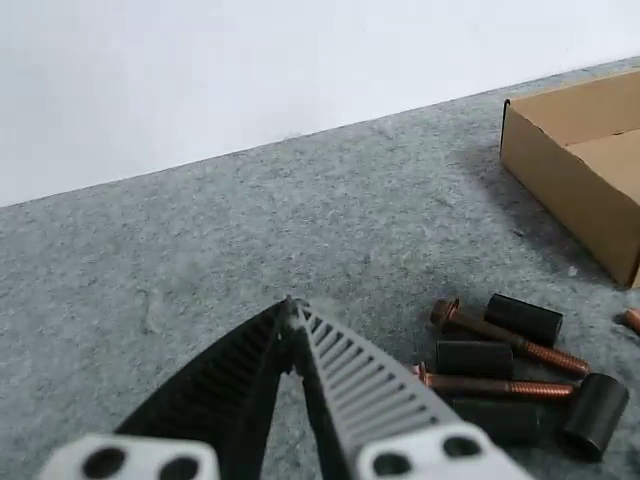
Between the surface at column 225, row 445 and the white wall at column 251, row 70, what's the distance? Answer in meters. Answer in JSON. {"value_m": 0.38}
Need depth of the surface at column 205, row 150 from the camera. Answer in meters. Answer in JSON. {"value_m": 0.44}
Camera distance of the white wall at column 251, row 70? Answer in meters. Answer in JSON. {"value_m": 0.41}
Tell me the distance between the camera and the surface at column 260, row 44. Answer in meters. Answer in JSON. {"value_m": 0.40}
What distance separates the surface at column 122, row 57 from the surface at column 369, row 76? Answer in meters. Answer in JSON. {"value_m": 0.22}
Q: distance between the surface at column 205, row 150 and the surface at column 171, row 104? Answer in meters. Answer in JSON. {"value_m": 0.05}
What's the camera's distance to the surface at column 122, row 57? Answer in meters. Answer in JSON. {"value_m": 0.38}
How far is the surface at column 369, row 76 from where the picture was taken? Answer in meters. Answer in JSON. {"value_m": 0.43}
